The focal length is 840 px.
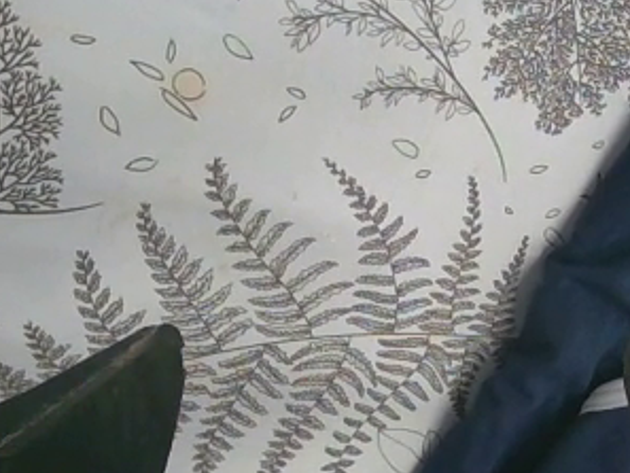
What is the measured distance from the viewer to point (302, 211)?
21.5cm

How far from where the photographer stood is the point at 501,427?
0.800 feet

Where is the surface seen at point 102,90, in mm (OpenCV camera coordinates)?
(-46, -32, 190)

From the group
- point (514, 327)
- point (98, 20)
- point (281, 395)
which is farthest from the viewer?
point (514, 327)

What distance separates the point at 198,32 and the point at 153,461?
0.322ft

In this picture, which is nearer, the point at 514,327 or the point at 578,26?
the point at 578,26

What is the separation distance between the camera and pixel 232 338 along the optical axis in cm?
22.0

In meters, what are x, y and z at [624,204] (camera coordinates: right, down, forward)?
(0.090, -0.009, 0.233)

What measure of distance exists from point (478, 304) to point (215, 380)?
0.259ft

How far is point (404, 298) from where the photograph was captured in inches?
9.19

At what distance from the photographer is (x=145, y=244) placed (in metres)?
0.204

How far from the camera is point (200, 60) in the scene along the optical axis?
194 millimetres

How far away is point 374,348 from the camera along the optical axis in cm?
23.6

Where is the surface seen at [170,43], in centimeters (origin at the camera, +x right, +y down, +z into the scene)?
(-3.2, -4.3, 19.1)

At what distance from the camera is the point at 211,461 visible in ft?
0.753

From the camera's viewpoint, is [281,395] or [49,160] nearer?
[49,160]

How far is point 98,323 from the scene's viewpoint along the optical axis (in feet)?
0.678

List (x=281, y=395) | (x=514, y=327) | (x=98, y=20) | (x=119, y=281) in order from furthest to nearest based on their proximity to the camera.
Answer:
(x=514, y=327), (x=281, y=395), (x=119, y=281), (x=98, y=20)

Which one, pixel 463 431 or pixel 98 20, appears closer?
pixel 98 20

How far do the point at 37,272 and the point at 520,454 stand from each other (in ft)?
0.492

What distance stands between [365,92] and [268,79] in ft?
0.084

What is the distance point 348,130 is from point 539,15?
6.1 centimetres

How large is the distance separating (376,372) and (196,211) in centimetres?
7.2
